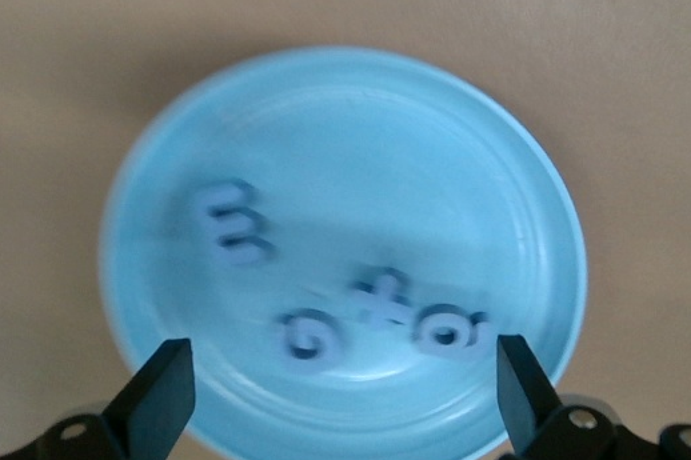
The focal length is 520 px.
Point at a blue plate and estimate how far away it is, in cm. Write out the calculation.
Position in the image: (332, 216)
Opposite edges: (102, 262), (584, 262)
Apparent span = 584 - 102 = 482 px
Real span ≈ 19.4 cm
Depth = focal length × real span / apparent span = 520 × 19.4 / 482 = 20.9 cm
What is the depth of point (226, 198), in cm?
21.9
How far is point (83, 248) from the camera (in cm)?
23.7
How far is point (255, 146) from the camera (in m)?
0.216
